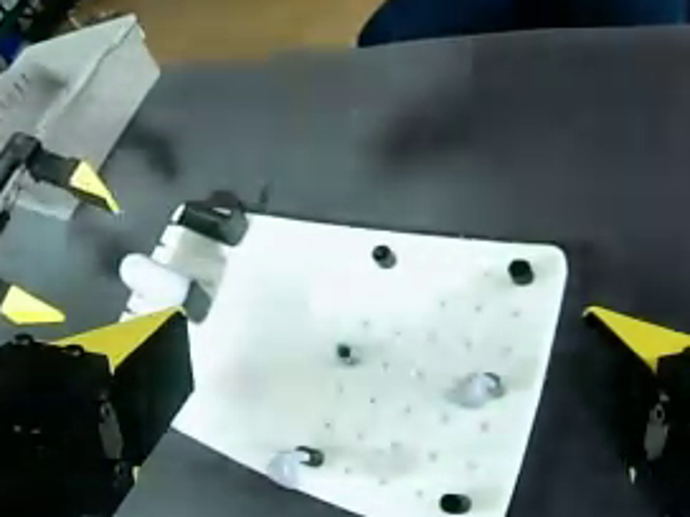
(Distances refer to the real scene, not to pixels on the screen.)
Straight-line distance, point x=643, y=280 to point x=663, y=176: 6.5 cm.
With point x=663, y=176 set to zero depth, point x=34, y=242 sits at 27.2 cm.
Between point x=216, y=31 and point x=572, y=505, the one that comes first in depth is point x=572, y=505.
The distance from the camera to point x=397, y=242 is 31.7 cm.
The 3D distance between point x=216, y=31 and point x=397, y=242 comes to 223.1 cm.
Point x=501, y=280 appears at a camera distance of 27.4 cm.
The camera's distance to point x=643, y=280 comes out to 24.2 cm.
